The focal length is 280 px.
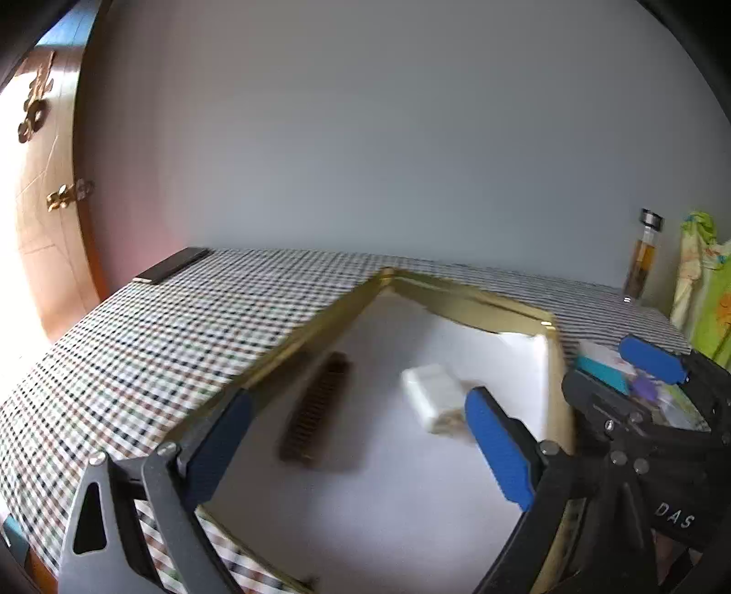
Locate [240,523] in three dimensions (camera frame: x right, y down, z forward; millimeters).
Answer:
(-63, 114, 107)

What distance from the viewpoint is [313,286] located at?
1.186 ft

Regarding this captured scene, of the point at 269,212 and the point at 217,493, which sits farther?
the point at 269,212

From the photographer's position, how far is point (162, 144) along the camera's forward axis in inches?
16.27

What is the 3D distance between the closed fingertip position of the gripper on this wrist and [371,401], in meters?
0.071

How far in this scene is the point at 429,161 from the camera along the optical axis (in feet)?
1.309

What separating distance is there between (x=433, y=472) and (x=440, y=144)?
447mm

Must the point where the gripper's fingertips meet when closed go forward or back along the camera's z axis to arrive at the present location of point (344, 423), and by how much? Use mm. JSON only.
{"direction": "forward", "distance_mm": 45}

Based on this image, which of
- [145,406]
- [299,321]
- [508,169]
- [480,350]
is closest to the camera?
[145,406]

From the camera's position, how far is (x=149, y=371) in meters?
0.203

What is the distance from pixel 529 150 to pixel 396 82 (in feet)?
0.824

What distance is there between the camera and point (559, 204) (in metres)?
0.387

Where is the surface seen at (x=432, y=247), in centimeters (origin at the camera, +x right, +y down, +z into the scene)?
(13.3, -11.2, 47.3)

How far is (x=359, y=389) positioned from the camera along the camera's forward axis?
203mm

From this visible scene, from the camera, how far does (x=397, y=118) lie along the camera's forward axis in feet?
1.207

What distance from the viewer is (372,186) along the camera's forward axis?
0.434 metres

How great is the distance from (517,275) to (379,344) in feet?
1.128

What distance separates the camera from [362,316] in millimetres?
280

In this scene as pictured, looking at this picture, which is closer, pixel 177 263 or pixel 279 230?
pixel 177 263

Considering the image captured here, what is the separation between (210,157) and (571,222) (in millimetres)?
710

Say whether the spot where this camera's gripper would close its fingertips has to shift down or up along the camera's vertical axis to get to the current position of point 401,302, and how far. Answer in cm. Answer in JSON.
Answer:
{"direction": "up", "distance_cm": 4.5}

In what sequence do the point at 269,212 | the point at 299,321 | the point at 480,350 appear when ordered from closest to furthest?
the point at 480,350 < the point at 299,321 < the point at 269,212

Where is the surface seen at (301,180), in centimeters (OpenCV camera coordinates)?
(-9.8, -22.8, 44.2)

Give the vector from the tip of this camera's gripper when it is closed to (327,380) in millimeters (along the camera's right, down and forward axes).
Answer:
(-21, 15, 64)

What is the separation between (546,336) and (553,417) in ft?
0.284

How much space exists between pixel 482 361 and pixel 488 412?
15.9 centimetres

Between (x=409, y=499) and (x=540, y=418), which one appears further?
(x=540, y=418)
